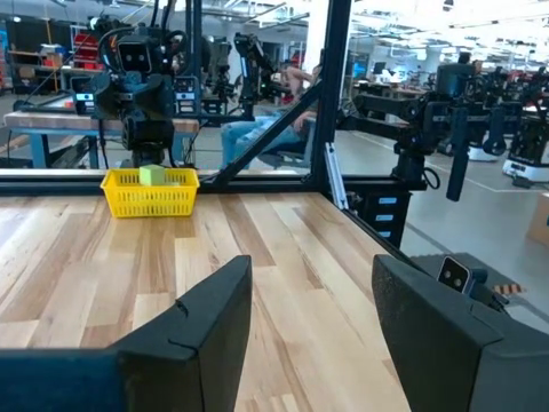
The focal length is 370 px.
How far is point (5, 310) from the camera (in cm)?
37.1
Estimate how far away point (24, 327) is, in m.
0.351
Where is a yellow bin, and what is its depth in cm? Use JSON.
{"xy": [137, 200], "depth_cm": 60.3}
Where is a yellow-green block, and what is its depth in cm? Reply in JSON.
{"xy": [150, 172], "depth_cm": 62.4}
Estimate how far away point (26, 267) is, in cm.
45.1
